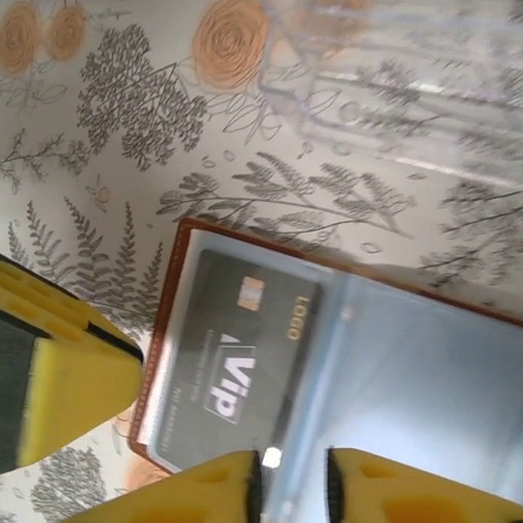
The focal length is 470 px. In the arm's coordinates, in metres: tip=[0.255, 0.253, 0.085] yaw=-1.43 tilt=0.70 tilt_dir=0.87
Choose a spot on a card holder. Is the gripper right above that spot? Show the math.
Card holder: pixel (351, 357)
Going straight down, the gripper lands at: (389, 414)
Error right in the picture ≈ -0.012 m
Error up in the picture ≈ 0.018 m
Picture right, in the arm's axes = (cos(yaw), sin(yaw)) = (cos(-1.43), sin(-1.43)) = (0.140, -0.990)
Picture up, in the arm's axes = (-sin(yaw), cos(yaw)) = (0.990, 0.140)
Move = error right * picture right + error up * picture up = -0.012 * (0.140, -0.990) + 0.018 * (0.990, 0.140) = (0.016, 0.014) m
New position = tip + move = (0.255, 0.253) + (0.016, 0.014) = (0.271, 0.267) m
Distance to move = sqrt(0.016^2 + 0.014^2) = 0.021 m
Lined up (within 0.02 m)? 0.021 >= 0.02, so no
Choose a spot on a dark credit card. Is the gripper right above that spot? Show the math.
Dark credit card: pixel (233, 384)
Going straight down, the gripper lands at: (389, 414)
Error right in the picture ≈ -0.058 m
Error up in the picture ≈ 0.007 m
Picture right, in the arm's axes = (cos(yaw), sin(yaw)) = (cos(-1.43), sin(-1.43)) = (0.140, -0.990)
Picture up, in the arm's axes = (-sin(yaw), cos(yaw)) = (0.990, 0.140)
Move = error right * picture right + error up * picture up = -0.058 * (0.140, -0.990) + 0.007 * (0.990, 0.140) = (-0.001, 0.058) m
New position = tip + move = (0.255, 0.253) + (-0.001, 0.058) = (0.254, 0.311) m
Distance to move = sqrt((-0.001)^2 + 0.058^2) = 0.058 m
Lined up (within 0.02 m)? 0.058 >= 0.02, so no
